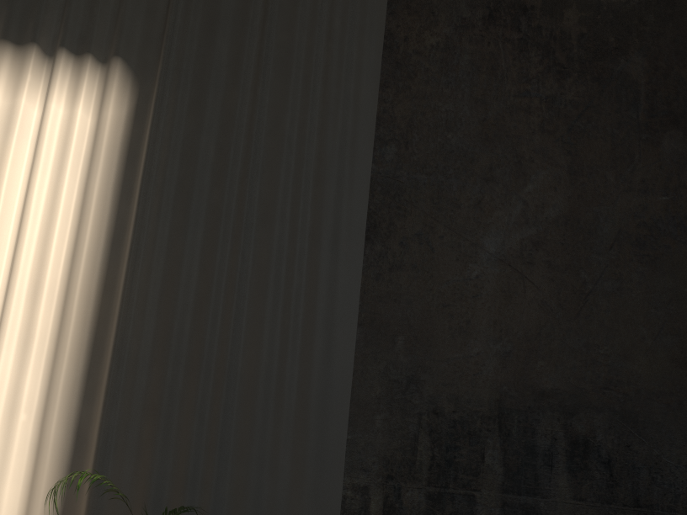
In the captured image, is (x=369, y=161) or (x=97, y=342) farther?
(x=369, y=161)

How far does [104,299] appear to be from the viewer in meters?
5.03

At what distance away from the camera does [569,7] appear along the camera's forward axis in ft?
21.8

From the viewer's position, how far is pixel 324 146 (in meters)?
5.64

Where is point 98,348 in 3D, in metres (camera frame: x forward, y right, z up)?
(4.90, -1.63, -0.61)

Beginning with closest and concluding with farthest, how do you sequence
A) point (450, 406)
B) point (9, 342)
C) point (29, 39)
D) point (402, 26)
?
point (9, 342) → point (450, 406) → point (29, 39) → point (402, 26)

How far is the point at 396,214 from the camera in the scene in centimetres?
572

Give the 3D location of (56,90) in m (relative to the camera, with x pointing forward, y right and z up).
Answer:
(5.47, -2.02, 1.16)

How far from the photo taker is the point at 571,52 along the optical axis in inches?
255

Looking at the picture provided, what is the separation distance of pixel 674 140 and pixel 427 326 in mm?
2734

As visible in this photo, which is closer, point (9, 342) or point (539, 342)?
point (9, 342)

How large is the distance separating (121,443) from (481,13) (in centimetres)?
447

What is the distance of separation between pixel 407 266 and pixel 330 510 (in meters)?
1.90

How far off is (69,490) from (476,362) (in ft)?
9.65

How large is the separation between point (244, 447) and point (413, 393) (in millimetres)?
1280

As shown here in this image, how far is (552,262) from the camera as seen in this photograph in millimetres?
5769

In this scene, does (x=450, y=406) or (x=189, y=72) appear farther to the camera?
(x=189, y=72)

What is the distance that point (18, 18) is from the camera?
18.6ft

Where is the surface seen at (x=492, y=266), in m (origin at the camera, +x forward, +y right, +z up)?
(5.69, 1.14, -0.07)

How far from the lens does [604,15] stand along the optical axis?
666cm

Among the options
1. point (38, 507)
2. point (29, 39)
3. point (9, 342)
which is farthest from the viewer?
point (29, 39)

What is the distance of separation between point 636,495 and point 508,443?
1021 mm

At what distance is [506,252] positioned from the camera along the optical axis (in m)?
5.74
